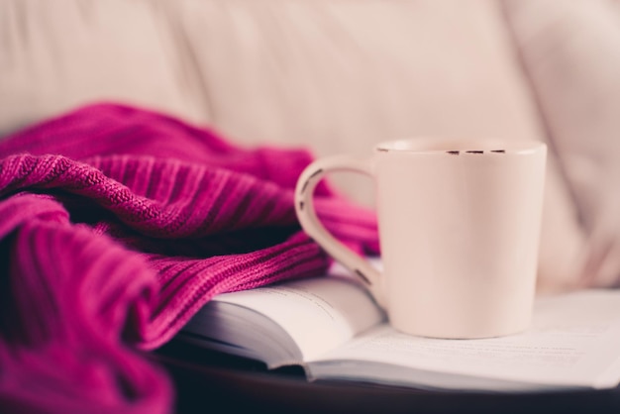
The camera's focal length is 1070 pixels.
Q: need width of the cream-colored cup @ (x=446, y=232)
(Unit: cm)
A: roughly 12.1 cm
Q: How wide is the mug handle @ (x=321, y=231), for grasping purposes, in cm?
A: roughly 4.5 cm
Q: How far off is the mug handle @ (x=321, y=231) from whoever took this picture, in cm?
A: roughly 55.9 cm
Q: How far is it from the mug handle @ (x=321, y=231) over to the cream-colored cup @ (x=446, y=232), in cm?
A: roughly 7.8 cm
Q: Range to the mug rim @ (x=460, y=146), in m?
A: roughly 0.568 m
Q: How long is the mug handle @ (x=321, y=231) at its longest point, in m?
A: roughly 0.083 m
